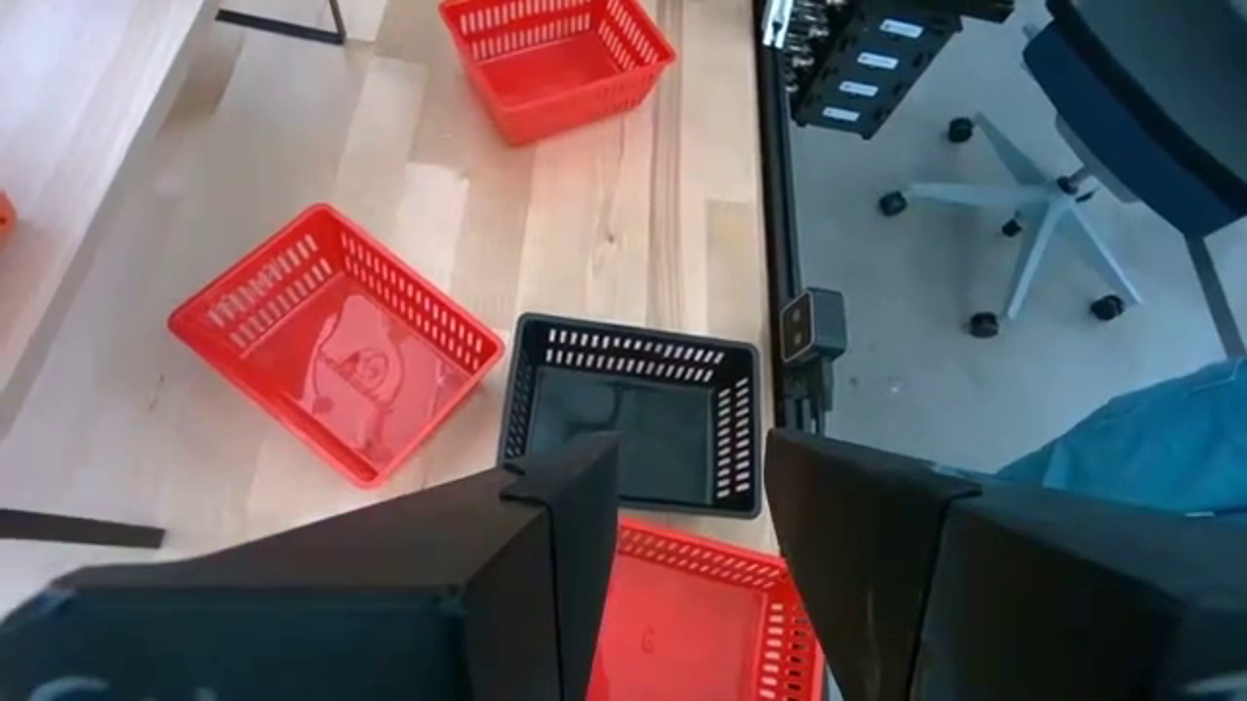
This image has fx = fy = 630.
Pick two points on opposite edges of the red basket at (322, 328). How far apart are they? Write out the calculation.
Real span ~ 15.4 cm
Edge pixels: (243, 259), (440, 421)
Span in pixels = sqrt((440 - 243)**2 + (421 - 259)**2) = 255 px
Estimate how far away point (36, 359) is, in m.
0.257
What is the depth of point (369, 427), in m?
0.407
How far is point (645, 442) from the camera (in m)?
0.440
